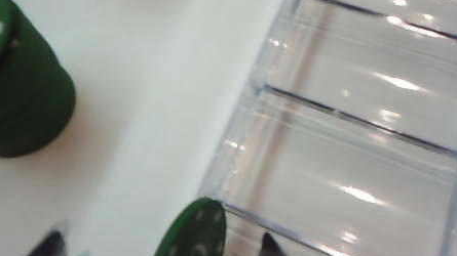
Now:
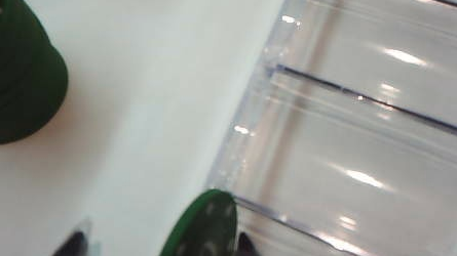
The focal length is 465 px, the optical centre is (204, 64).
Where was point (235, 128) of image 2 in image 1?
[226, 142]
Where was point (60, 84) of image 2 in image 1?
[67, 102]
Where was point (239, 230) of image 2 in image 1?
[229, 234]
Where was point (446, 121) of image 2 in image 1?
[418, 135]
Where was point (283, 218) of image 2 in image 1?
[268, 223]
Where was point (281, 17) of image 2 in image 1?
[269, 40]
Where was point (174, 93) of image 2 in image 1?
[171, 110]
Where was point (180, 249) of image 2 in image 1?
[171, 250]
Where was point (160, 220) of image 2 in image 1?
[158, 226]
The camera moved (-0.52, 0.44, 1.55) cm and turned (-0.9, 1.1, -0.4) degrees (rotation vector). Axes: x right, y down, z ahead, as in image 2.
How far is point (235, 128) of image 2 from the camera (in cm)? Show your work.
In image 1: (226, 142)
Lens distortion: small
With the camera's turn undone = (226, 142) rotated by (0.9, -1.1, 0.4) degrees = (216, 135)
Parallax in x = 216 - 235 = -19 px
Pixels from centre = 216 - 204 = 12 px
Depth = (focal length × move right - pixels from centre × move ahead) / parallax = (465 × (-0.52) - 12 × 1.55) / (-19) = (-241.8 - 18.6) / (-19) = -260.4 / (-19) = 13.7 cm
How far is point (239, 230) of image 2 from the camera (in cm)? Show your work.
In image 1: (229, 234)
Lens distortion: small
With the camera's turn undone = (229, 234) rotated by (0.9, -1.1, 0.4) degrees = (219, 226)
Parallax in x = 219 - 239 = -20 px
Pixels from centre = 219 - 204 = 15 px
Depth = (focal length × move right - pixels from centre × move ahead) / parallax = (465 × (-0.52) - 15 × 1.55) / (-20) = (-241.8 - 23.25) / (-20) = -265.05 / (-20) = 13.3 cm
